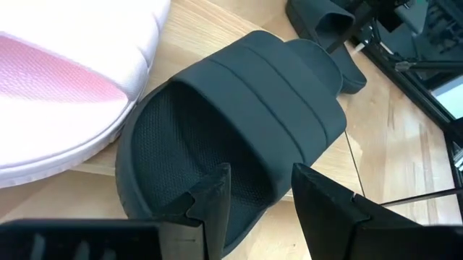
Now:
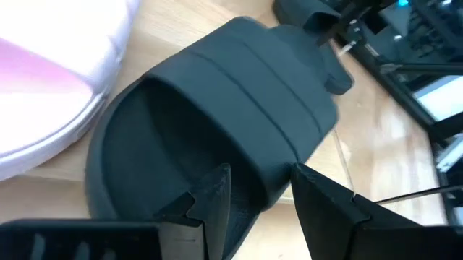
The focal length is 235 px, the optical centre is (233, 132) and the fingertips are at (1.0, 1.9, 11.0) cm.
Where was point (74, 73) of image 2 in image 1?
[114, 83]
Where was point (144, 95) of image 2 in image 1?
[170, 96]
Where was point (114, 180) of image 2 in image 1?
[142, 176]
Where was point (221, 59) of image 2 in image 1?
[242, 68]
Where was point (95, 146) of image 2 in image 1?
[124, 145]
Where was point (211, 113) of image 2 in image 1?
[227, 114]
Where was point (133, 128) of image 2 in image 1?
[160, 129]
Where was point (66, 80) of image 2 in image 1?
[107, 89]
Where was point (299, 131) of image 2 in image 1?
[306, 135]
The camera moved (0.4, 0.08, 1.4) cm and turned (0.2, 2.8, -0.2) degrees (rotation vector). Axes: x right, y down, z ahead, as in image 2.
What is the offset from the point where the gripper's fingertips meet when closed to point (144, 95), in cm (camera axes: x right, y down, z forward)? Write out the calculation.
Match in image 1: (170, 96)
Lens distortion: small
With the camera's turn undone = (170, 96) rotated by (-0.2, -2.8, 0.2) degrees = (158, 96)
Parallax in x = 158 - 144 = 14 px
Pixels from centre = 158 - 233 = -75 px
Depth = (focal length · move right - pixels from centre · move ahead) / parallax = (235 · 0.4 - (-75) · 1.4) / 14 = (94 - (-105)) / 14 = 199 / 14 = 14.2 cm
Right of the camera = (x - centre x) · depth / focal length = (144 - 233) · 14.2 / 235 = -5.4 cm
Down from the camera = (y - centre y) · depth / focal length = (95 - 132) · 14.2 / 235 = -2.2 cm
From the fingertips = (right, down, depth) - fingertips = (-5.4, -2.2, 14.2) - (1.0, 1.9, 11.0) = (-6.4, -4.1, 3.2) cm
If I closed now, would that point be between the fingertips? no
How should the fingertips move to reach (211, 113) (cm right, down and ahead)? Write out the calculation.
Match in image 1: (227, 114)
Lens distortion: small, but the point shifts too little to triangulate reliably
Depth ≈ 10.9 cm
Right of the camera = (x - centre x) · depth / focal length = (211 - 233) · 10.9 / 235 = -1.0 cm
Down from the camera = (y - centre y) · depth / focal length = (113 - 132) · 10.9 / 235 = -0.9 cm
From the fingertips = (right, down, depth) - fingertips = (-1.0, -0.9, 10.9) - (1.0, 1.9, 11.0) = (-2.0, -2.8, -0.1) cm
If I closed now, would that point be between the fingertips? no
